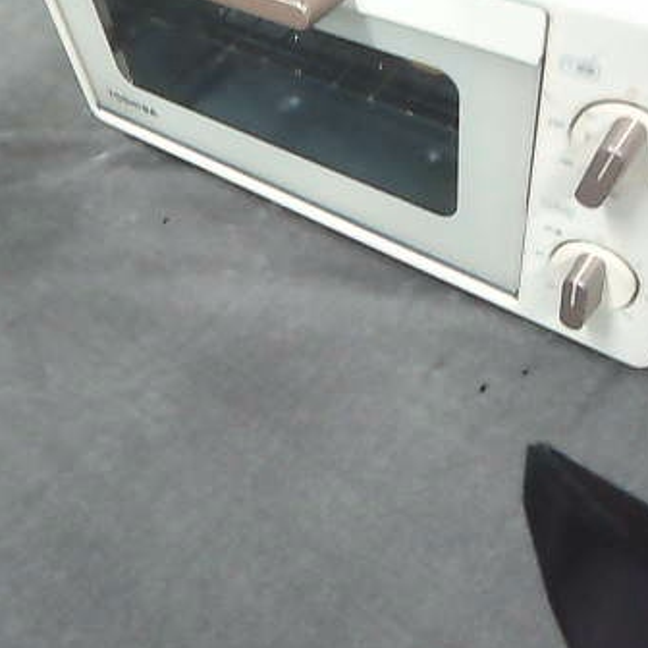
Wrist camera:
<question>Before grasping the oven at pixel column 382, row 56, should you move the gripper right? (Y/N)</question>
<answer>Y</answer>
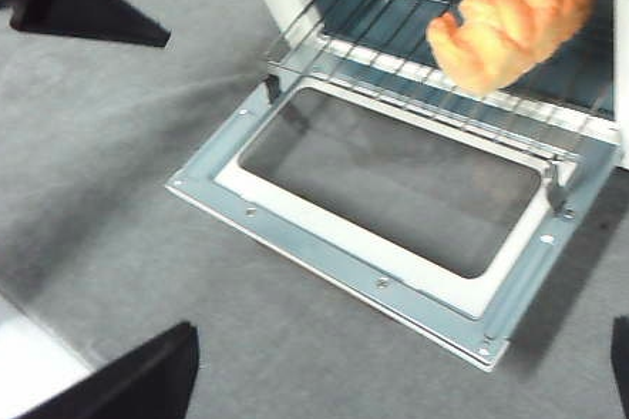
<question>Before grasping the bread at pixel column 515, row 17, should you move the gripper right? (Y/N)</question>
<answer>Y</answer>
